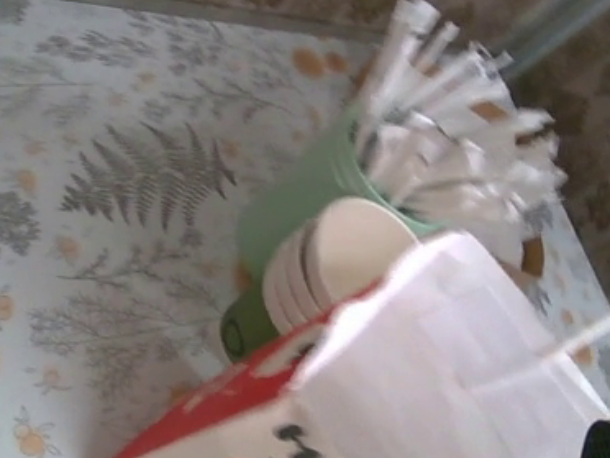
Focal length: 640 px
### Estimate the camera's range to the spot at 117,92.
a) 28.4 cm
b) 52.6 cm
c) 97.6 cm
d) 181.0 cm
b

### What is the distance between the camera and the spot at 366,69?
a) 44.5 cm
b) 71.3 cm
b

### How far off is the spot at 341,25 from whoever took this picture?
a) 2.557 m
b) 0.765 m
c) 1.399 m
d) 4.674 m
b

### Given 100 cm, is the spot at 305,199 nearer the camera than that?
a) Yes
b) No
a

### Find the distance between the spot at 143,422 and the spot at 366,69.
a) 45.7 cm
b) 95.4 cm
a

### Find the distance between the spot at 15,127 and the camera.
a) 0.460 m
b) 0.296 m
a

